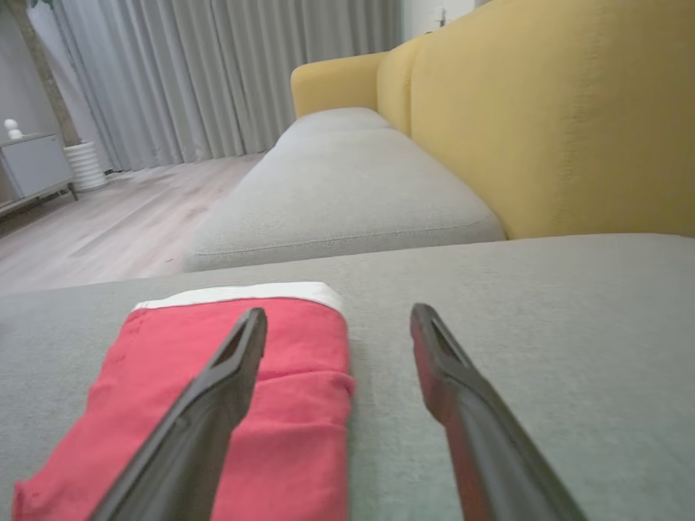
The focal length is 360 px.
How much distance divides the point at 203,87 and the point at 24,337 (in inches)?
141.92

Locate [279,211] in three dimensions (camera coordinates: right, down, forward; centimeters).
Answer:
(-12.3, -8.6, 64.5)

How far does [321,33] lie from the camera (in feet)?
10.603

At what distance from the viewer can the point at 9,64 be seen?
2.529 metres

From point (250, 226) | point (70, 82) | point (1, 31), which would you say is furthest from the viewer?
point (70, 82)

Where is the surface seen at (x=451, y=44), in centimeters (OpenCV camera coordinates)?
(26.0, -54.2, 94.5)

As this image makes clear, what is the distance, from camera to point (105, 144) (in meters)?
3.502

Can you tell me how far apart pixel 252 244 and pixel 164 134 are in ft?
11.647

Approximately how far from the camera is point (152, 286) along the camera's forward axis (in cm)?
40.0

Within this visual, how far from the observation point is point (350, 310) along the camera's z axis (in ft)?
0.994

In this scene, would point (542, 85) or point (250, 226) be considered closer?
point (542, 85)

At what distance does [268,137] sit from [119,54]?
4.832 feet

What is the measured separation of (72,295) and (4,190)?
258.4cm

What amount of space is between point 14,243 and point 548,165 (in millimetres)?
2551

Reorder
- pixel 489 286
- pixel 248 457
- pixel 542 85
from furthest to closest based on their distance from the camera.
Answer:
pixel 542 85 > pixel 489 286 > pixel 248 457

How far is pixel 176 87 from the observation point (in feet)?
10.986

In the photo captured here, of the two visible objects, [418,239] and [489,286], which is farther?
[418,239]

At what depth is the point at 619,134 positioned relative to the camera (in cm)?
46.6

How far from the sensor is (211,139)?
3.546 metres

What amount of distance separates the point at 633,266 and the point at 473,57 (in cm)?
60.1

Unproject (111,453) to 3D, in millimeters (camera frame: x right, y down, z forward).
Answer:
(-111, 91, 156)

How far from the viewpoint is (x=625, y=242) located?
40.6 centimetres

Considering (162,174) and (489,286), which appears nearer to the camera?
(489,286)
